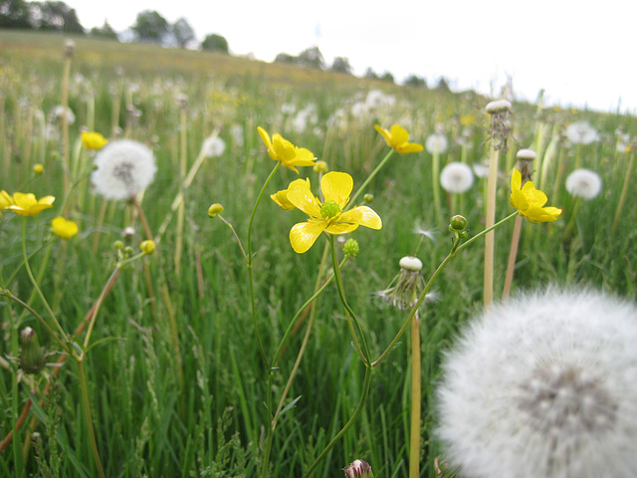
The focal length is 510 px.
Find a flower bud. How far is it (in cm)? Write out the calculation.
Location: (31, 352)
Edges: (27, 327), (34, 372)
Span in pixels = √((34 - 27)² + (372 - 327)²) = 46 px
Actual span ≈ 1.7 cm
Depth = focal length · actual span / span in pixels = 510 · 1.7 / 46 = 18.8 cm
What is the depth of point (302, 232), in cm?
14.8
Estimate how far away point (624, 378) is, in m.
0.11
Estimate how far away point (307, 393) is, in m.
0.25
